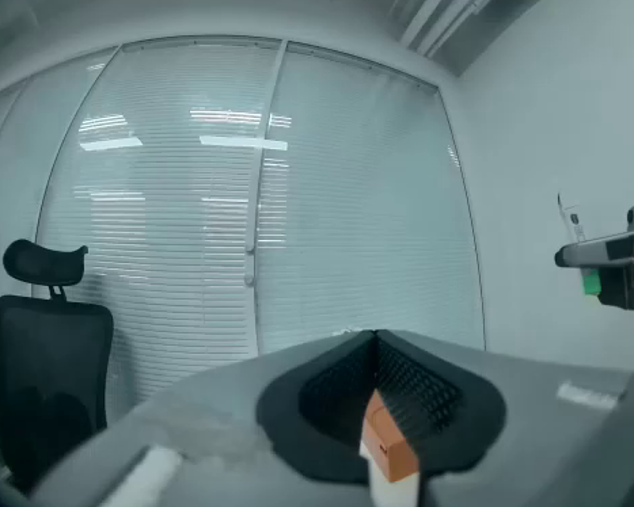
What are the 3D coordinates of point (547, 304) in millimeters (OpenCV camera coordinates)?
(977, 281, 552)

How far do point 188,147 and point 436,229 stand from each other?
3.576 ft

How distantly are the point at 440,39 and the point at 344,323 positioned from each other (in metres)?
1.745

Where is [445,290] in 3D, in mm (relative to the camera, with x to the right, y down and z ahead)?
(566, 187, 806)

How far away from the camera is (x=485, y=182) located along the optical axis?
85.7cm

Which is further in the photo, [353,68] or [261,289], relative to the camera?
[353,68]

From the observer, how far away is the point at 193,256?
0.677 metres

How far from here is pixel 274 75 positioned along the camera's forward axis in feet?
2.391

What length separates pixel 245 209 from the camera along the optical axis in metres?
0.707

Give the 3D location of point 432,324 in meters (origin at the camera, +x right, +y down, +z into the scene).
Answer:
(0.478, 0.325, 0.782)

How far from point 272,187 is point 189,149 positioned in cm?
35.8

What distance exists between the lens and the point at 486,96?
73.9 cm

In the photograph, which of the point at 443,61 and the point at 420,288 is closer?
the point at 420,288

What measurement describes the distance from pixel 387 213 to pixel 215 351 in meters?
0.817

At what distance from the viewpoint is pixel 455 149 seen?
875 mm

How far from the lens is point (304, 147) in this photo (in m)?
0.753

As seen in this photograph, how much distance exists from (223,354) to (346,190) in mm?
741

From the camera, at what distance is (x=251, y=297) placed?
694 millimetres

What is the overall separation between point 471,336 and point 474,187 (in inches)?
31.40

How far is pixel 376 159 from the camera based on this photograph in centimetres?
79.8

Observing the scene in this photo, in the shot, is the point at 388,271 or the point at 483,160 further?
the point at 483,160
